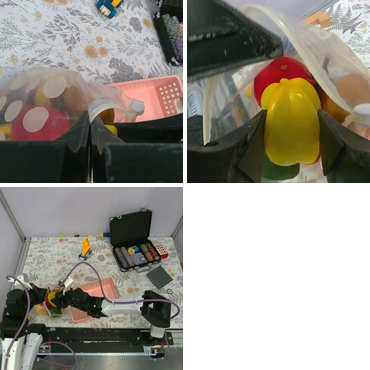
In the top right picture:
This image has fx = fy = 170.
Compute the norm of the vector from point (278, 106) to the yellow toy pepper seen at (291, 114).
1.1 cm.
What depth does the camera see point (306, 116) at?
12.3 cm.
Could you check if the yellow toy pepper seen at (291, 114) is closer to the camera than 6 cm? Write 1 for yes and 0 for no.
0
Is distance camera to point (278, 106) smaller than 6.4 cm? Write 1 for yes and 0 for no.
0
